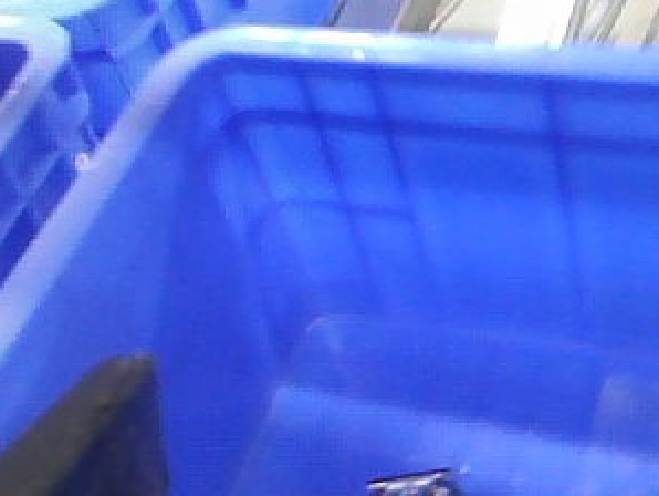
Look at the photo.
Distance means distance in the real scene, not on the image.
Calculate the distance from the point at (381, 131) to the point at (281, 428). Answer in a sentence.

The straight-line distance between the point at (381, 131) and the point at (281, 428) is 5.8 inches.

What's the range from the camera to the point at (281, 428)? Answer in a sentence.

By my estimate, the point at (281, 428) is 18.9 inches from the camera.

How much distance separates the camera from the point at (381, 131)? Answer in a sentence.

The point at (381, 131) lies at roughly 15.8 inches from the camera.

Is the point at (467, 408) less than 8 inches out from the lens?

no

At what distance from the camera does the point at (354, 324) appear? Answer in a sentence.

Relative to the camera, the point at (354, 324) sits at a depth of 19.9 inches.

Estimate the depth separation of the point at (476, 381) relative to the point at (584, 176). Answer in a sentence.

Depth-wise, the point at (476, 381) exceeds the point at (584, 176) by 3.4 inches.

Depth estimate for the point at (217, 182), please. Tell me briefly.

The point at (217, 182) sits 16.8 inches from the camera.

